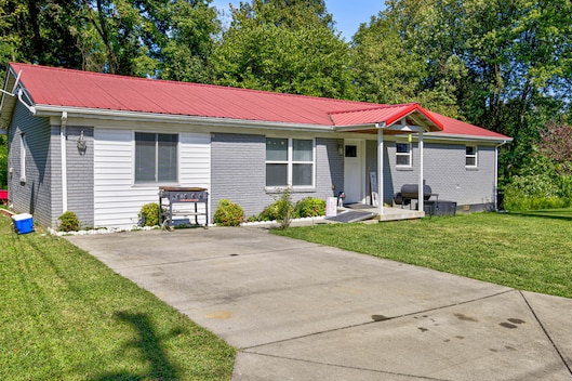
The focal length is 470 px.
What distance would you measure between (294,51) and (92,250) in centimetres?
2121

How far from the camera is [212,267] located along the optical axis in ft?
23.8

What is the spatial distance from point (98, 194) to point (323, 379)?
28.3 ft

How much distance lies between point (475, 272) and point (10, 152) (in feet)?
51.0

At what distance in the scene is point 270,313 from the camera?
510 cm

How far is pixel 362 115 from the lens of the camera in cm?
1449

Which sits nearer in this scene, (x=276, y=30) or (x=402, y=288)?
(x=402, y=288)

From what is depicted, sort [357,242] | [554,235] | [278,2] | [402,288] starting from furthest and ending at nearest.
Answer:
[278,2], [554,235], [357,242], [402,288]

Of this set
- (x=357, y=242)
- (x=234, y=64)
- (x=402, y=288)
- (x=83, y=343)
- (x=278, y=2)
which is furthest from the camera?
(x=278, y=2)

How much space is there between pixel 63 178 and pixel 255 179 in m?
4.99

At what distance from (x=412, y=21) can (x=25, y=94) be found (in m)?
27.0

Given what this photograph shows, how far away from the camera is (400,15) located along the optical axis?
111ft

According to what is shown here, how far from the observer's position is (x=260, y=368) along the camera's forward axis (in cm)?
371

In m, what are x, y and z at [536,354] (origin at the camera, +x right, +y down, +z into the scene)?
(2.15, 1.40, 4.13)

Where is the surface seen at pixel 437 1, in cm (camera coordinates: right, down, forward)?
(989, -1234, 3091)

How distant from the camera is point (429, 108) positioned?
1030 inches

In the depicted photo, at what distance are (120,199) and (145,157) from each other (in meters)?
1.17

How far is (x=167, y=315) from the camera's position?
4.85 m

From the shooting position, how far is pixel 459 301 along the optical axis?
18.6ft

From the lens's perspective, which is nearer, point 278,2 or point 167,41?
point 167,41

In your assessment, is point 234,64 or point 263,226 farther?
point 234,64

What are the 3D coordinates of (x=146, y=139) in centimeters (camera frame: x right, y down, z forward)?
(-337, -124, 1134)

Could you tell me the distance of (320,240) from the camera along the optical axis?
32.8ft
